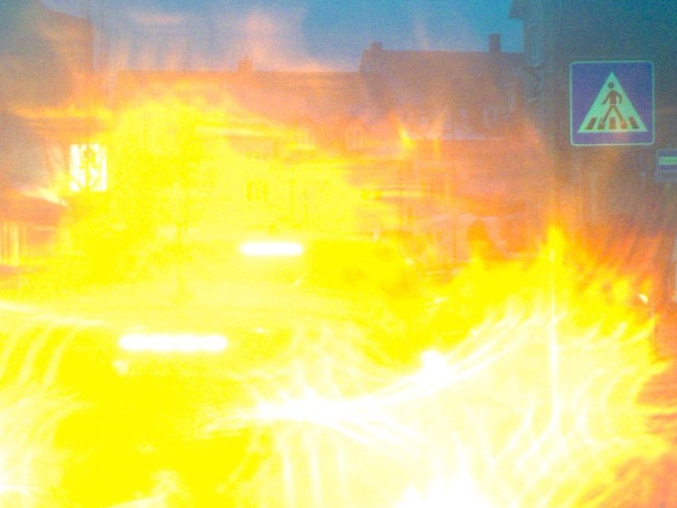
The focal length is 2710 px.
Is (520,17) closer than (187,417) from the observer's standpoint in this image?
No

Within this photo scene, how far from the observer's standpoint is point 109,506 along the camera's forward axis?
235 inches

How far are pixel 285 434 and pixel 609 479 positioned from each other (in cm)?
1253

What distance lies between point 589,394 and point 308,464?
18293 millimetres

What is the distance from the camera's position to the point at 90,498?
6.04 m

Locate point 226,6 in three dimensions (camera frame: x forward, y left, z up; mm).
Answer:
(6020, 249, 545)

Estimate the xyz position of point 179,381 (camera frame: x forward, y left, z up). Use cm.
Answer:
(629, 37, -29)

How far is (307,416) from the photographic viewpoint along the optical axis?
6.09 metres

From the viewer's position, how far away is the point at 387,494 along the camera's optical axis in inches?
240

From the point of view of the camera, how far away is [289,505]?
6.02 meters

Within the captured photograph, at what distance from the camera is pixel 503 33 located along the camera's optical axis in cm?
2415

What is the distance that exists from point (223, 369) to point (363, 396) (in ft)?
1.42

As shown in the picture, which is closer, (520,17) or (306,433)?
(306,433)

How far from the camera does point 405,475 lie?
6.06 m

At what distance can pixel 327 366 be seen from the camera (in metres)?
6.51

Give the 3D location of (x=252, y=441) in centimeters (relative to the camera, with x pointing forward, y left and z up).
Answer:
(603, 19, -41)

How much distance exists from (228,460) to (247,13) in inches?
38.9

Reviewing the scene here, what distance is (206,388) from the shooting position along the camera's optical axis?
20.5 ft

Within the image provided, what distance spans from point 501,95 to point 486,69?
0.27 meters

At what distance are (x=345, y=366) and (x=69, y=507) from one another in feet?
2.33
